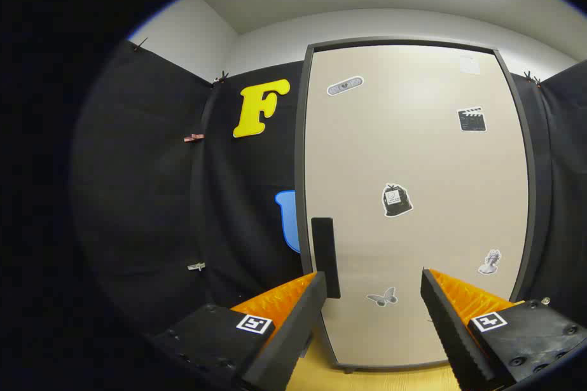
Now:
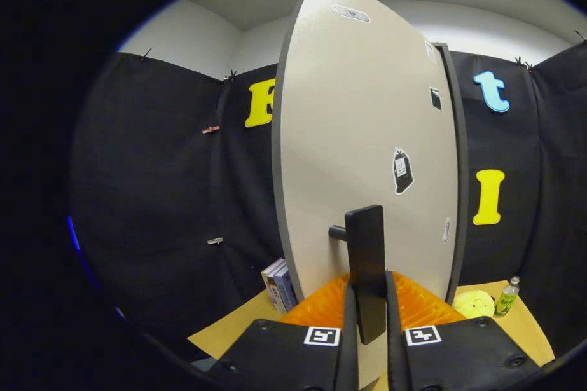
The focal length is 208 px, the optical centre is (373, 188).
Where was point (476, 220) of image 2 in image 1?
hidden
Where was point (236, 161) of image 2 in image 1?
[221, 170]
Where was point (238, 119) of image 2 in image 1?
[226, 128]
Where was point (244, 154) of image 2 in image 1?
[230, 168]
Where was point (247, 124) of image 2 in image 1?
[236, 134]
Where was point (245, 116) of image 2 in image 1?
[233, 124]
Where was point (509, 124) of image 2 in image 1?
hidden
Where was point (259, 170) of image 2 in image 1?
[243, 181]
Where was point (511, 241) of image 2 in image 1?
hidden
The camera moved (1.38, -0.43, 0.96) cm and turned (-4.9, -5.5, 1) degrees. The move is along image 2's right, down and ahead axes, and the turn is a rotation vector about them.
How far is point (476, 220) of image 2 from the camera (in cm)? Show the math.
Match in image 1: hidden, so can't triangulate
Estimated depth ≈ 83.4 cm
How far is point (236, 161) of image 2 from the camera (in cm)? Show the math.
Match in image 1: (221, 170)
Lens distortion: too large to triangulate
Estimated depth ≈ 85.9 cm
